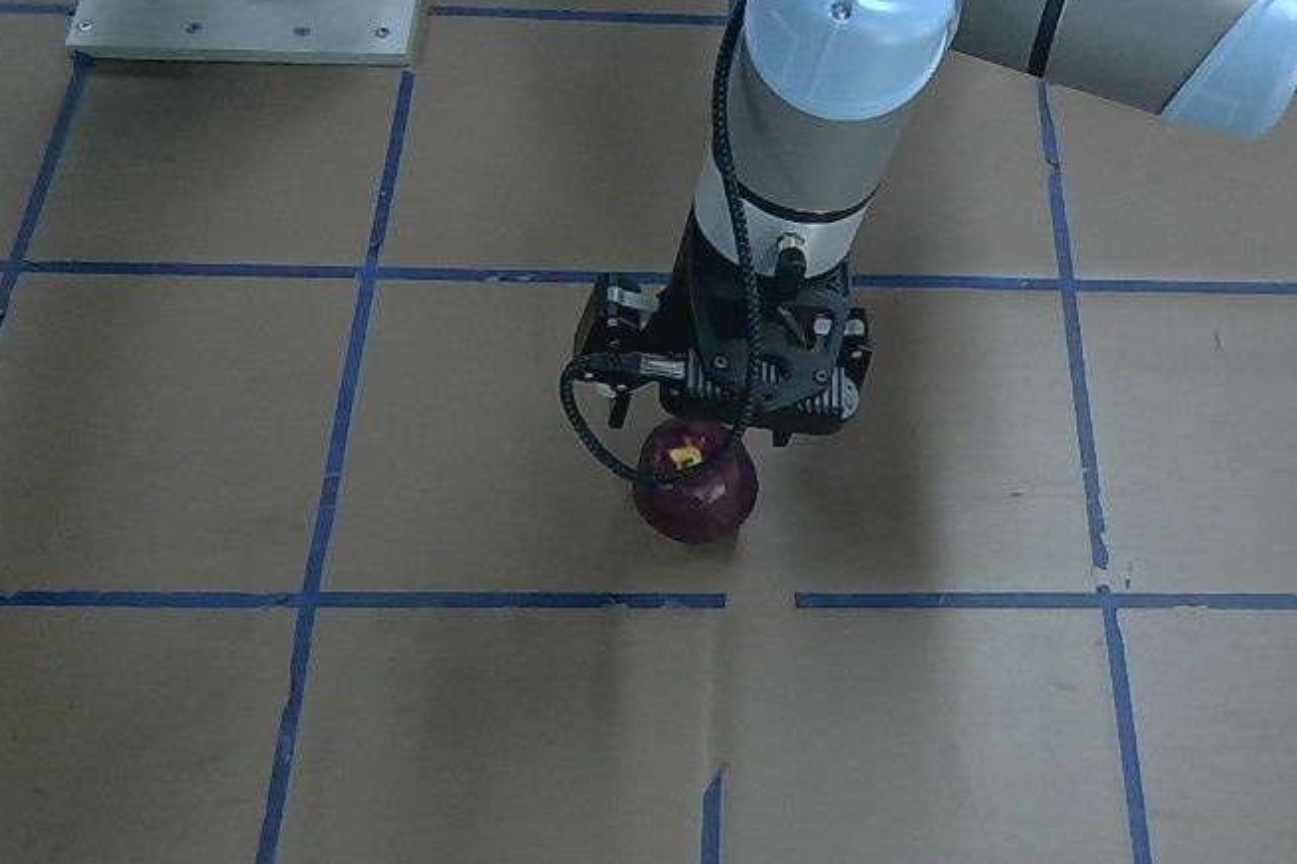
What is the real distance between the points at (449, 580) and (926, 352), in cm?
34.6
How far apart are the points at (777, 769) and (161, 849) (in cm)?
34.3
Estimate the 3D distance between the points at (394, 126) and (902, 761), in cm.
59.8
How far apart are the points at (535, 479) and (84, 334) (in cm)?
32.7
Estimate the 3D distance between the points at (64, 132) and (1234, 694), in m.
0.901
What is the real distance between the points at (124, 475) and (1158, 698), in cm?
65.8
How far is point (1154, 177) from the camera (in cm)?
103.8
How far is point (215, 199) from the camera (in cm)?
98.4
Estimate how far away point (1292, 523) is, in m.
0.899
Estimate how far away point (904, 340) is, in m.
0.951
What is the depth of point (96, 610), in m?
0.830
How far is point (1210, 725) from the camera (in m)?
0.830
